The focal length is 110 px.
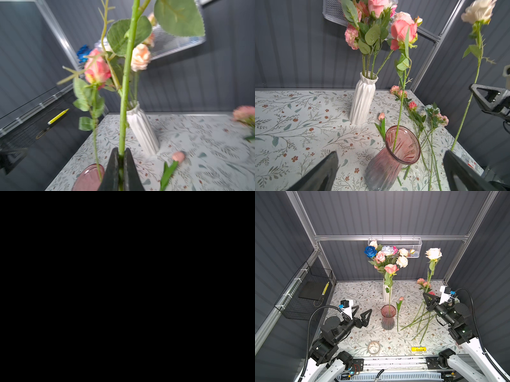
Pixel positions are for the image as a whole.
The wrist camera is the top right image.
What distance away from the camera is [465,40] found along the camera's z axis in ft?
2.19

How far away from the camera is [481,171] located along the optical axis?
550mm

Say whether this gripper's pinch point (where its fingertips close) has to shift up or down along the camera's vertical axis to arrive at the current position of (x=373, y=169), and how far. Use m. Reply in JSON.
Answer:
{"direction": "down", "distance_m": 0.162}

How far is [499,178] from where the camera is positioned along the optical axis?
1.794 feet

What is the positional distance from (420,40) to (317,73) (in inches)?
27.27

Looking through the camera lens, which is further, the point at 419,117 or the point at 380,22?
the point at 419,117

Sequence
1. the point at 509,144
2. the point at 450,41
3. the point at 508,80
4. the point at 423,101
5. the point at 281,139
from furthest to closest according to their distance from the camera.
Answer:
1. the point at 423,101
2. the point at 450,41
3. the point at 509,144
4. the point at 281,139
5. the point at 508,80

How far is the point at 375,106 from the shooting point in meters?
0.67

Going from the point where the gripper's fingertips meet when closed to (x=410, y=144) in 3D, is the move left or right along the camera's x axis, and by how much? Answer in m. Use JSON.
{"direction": "right", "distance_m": 0.074}

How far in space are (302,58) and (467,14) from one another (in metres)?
0.68

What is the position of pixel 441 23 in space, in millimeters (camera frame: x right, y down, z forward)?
(427, -488, 738)

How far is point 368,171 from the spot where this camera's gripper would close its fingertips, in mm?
318

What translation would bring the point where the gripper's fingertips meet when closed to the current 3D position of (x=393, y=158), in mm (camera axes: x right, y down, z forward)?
(19, 79, 142)

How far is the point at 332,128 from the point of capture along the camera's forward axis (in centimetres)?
48.0

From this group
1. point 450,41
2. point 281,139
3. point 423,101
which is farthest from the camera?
point 423,101

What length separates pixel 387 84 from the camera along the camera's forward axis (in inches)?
35.24

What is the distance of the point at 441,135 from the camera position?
2.177 feet

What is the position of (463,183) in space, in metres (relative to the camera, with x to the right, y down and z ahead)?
(0.053, 0.054, 0.066)

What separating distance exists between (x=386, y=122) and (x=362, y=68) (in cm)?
35.5

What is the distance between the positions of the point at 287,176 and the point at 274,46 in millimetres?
459

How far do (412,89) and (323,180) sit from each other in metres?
1.04

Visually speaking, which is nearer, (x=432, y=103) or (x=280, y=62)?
(x=280, y=62)

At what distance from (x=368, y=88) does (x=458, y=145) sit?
0.67 meters

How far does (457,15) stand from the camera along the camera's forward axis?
0.71m

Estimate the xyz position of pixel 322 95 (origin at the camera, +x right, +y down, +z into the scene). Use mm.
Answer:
(-316, 2, 600)

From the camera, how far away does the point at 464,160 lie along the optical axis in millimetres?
567
